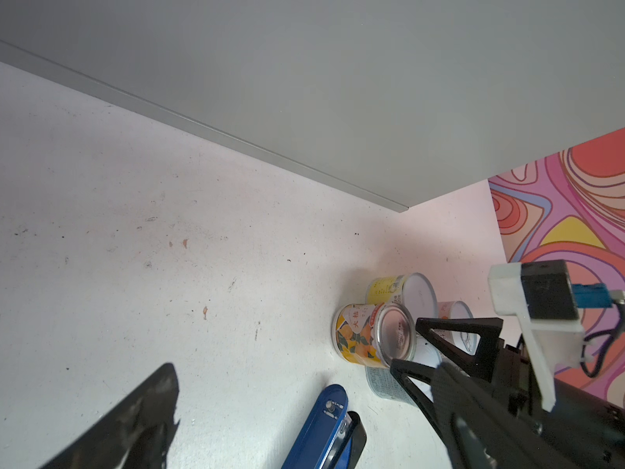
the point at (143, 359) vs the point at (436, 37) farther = point at (143, 359)
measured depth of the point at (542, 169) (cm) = 73.4
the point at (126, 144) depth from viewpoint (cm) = 23.5
